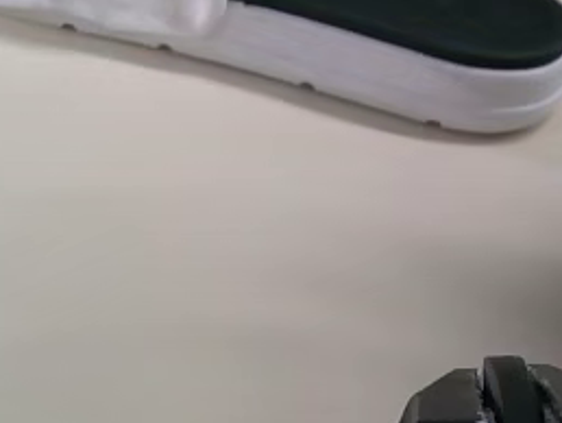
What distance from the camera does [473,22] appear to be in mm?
285

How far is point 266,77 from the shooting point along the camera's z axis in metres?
0.302

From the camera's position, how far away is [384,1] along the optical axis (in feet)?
0.954

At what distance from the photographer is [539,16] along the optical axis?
0.294m

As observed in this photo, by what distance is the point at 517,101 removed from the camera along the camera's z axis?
0.914 ft

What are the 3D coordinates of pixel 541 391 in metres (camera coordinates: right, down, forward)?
(0.026, 0.018, 0.084)

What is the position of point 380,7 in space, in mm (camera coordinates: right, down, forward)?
(33, -65, 286)

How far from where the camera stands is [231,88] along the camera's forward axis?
0.296 m

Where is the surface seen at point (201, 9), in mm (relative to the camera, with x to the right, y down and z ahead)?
(-23, -62, 288)

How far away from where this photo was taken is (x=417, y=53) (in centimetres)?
27.6

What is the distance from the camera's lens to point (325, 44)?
0.283m

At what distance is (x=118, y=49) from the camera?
1.001 ft
